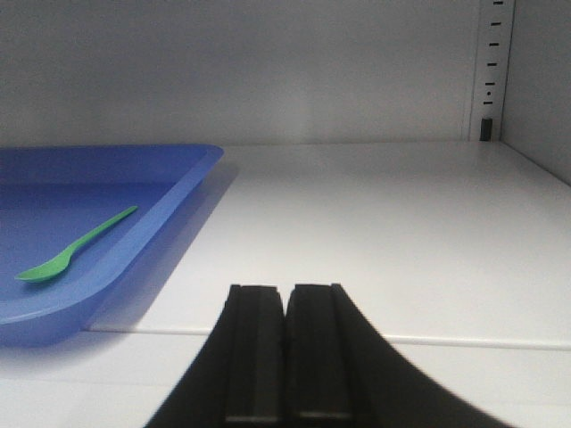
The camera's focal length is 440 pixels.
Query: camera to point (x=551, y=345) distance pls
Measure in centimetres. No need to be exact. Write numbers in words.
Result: Seventeen centimetres.
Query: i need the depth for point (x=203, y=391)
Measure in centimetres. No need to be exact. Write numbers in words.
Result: Seven centimetres.
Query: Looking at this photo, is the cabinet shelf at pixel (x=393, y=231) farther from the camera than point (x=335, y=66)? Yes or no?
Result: No.
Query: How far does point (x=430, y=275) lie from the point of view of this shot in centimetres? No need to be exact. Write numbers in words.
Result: Twenty-three centimetres.
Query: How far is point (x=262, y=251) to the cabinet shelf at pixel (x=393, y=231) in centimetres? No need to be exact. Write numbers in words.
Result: Nine centimetres.
